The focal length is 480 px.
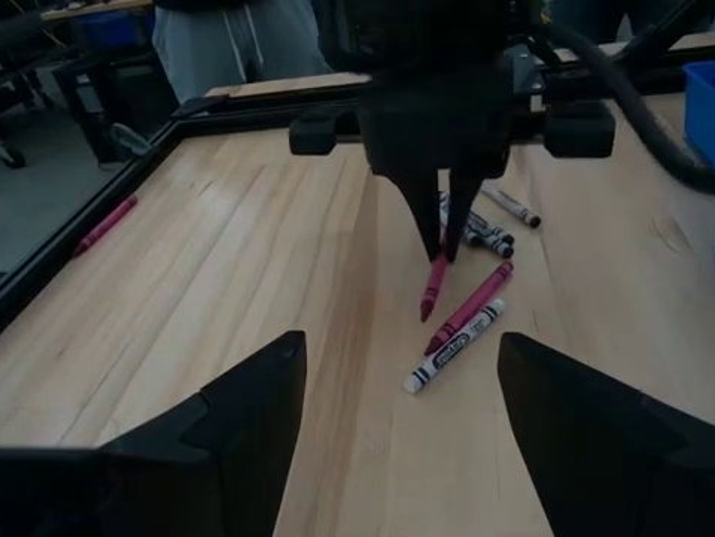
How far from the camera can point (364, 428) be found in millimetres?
243

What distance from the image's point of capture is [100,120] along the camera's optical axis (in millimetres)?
2668

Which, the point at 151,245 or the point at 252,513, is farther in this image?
the point at 151,245

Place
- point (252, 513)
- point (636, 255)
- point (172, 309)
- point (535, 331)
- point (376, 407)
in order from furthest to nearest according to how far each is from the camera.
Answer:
1. point (172, 309)
2. point (636, 255)
3. point (535, 331)
4. point (376, 407)
5. point (252, 513)

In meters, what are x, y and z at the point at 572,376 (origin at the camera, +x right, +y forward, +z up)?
(0.036, 0.081, -0.018)

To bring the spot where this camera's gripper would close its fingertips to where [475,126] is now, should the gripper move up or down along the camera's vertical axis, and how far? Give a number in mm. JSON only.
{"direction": "up", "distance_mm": 82}

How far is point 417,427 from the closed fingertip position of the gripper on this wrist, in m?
0.14

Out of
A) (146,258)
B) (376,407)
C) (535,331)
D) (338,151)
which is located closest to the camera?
(376,407)

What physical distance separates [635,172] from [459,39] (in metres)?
0.26

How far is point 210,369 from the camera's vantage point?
0.957 feet

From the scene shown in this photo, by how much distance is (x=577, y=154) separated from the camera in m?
0.24

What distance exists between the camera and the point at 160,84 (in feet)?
8.13

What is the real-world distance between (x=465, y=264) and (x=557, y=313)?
71 millimetres

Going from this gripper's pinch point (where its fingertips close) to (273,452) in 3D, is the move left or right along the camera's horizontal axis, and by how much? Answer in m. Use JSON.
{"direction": "left", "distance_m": 0.025}

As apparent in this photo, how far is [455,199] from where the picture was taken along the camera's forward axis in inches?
11.29

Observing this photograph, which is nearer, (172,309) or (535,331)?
(535,331)

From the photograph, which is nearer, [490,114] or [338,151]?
[490,114]

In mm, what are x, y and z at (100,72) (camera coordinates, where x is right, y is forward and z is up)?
(-1334, 2509, 1016)

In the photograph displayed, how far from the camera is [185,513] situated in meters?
0.05

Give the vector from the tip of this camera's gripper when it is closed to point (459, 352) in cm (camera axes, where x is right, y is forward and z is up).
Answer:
(4.6, 16.2, -2.8)

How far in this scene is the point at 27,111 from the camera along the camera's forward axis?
365.1 cm

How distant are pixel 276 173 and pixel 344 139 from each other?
20.3 cm

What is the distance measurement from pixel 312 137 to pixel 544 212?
18.8 cm

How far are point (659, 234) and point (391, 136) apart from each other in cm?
21.8

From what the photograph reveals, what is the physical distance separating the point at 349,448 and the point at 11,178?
3.26 meters

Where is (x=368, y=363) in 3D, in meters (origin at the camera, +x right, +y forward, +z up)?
(0.006, 0.276, -0.054)

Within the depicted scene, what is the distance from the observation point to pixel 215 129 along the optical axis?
59.4cm
